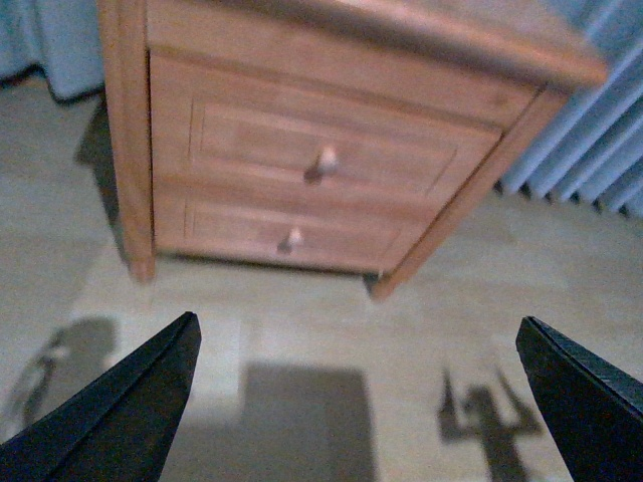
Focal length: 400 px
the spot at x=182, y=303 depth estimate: 0.61 meters
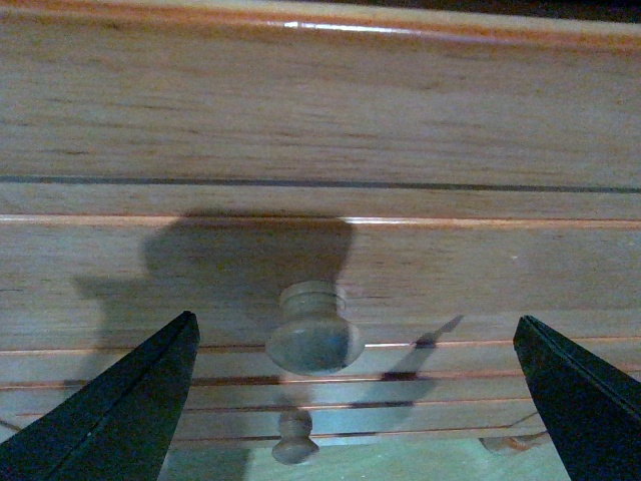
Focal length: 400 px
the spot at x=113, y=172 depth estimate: 0.07 meters
